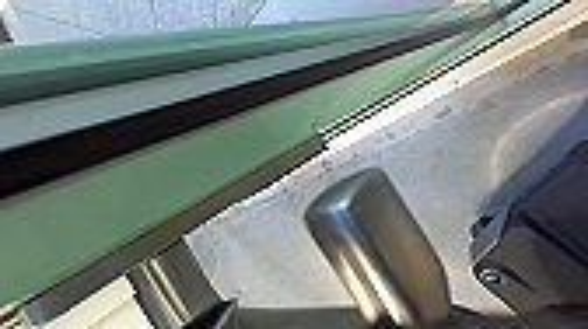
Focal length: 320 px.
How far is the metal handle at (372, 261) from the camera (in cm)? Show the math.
Physical size ≈ 4.6 cm
Edges: (341, 282), (421, 231)
Apparent size = √((421 − 341)² + (282 − 231)²) = 95 px
Depth = focal length × physical size ÷ apparent size = 320 × 4.6 ÷ 95 = 15.5 cm
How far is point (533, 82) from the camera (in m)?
0.84
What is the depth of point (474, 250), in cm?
92.2
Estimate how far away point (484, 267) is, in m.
0.85
